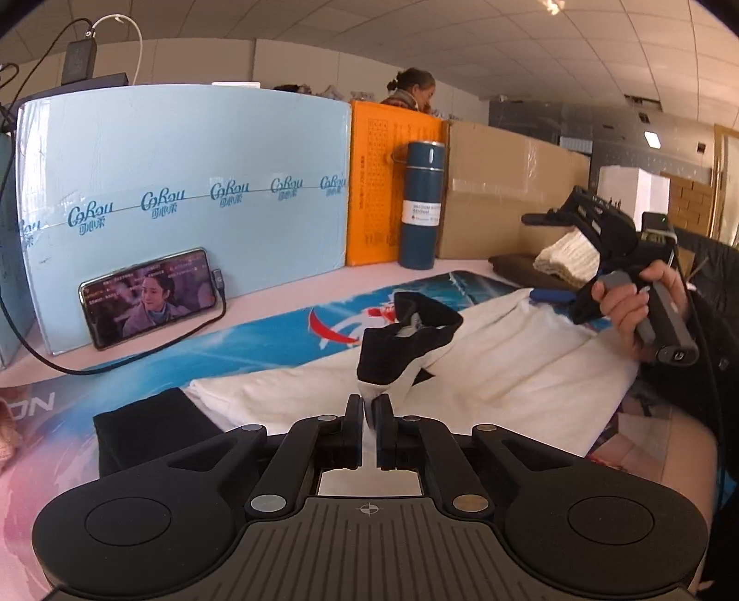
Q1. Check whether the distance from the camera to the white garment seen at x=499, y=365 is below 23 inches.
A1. Yes

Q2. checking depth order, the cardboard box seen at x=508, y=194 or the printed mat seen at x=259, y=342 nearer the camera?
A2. The printed mat

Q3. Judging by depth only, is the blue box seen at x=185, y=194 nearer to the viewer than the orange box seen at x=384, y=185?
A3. Yes

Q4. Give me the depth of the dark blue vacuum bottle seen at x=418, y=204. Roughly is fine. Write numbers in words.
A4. Twenty-one inches

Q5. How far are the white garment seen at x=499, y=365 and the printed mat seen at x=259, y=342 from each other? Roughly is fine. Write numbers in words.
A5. Nine inches

